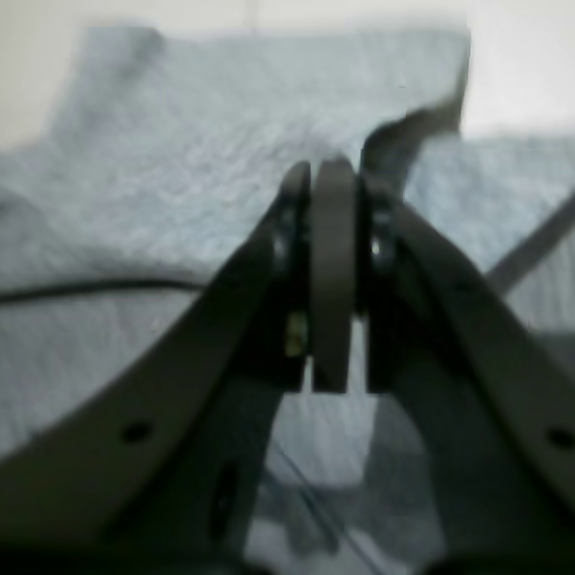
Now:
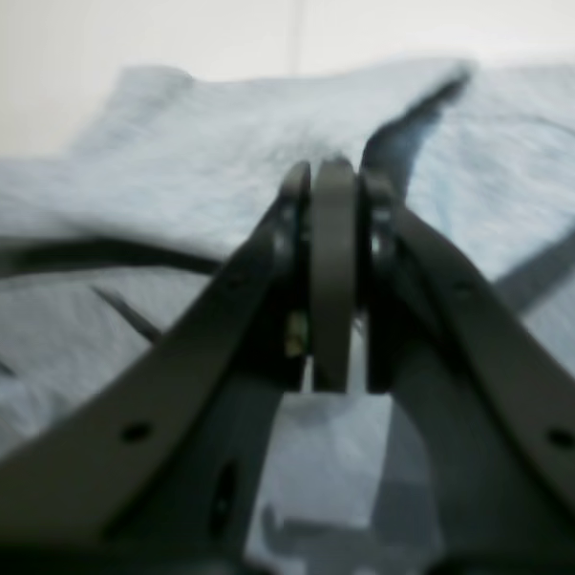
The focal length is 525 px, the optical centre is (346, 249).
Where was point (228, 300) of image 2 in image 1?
on the gripper
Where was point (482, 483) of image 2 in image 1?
on the gripper
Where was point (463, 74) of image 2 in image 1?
hidden
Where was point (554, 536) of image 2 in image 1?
on the gripper
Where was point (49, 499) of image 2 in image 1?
on the gripper
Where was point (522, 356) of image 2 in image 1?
on the gripper
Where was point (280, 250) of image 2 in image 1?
on the gripper
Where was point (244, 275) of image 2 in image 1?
on the gripper
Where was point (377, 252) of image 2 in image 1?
on the gripper
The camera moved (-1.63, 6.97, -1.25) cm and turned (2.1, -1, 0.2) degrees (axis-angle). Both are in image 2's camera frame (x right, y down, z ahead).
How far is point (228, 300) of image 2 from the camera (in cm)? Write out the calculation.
Match in image 1: it moves with the camera, so can't triangulate
Depth ≈ 8.0 cm
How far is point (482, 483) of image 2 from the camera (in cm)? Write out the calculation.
Match in image 1: it moves with the camera, so can't triangulate
Depth ≈ 6.3 cm
